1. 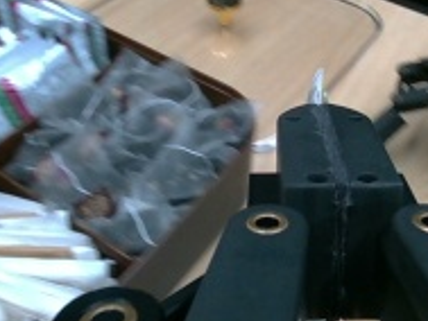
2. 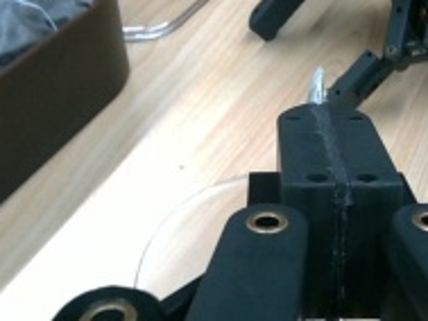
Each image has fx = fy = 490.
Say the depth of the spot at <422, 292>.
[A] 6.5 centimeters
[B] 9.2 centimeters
A

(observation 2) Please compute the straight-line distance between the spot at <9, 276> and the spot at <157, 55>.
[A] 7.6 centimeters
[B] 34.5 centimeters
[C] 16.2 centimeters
C

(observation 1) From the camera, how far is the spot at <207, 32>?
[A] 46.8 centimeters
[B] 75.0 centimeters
A

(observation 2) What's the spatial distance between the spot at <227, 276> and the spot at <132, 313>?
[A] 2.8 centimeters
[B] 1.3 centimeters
B

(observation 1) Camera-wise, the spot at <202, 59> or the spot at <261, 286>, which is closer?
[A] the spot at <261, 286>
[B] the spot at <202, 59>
A

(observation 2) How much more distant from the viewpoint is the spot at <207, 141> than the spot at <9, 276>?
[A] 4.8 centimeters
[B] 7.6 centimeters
A

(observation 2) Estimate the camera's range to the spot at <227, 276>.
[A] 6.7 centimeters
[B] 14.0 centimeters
A

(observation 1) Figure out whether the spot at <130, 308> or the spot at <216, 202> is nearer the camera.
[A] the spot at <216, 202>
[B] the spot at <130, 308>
B

